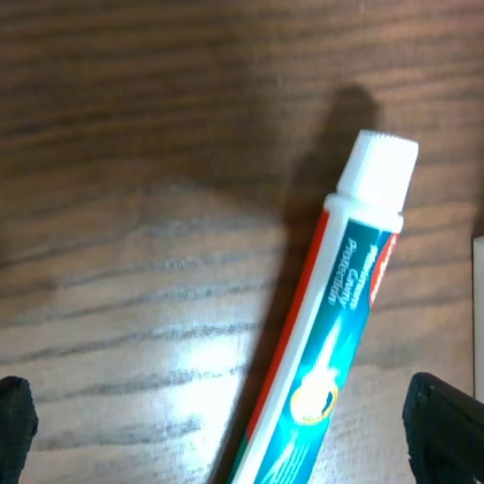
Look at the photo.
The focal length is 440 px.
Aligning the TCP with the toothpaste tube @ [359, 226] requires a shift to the right.
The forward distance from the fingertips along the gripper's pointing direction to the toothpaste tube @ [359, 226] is 3 centimeters.
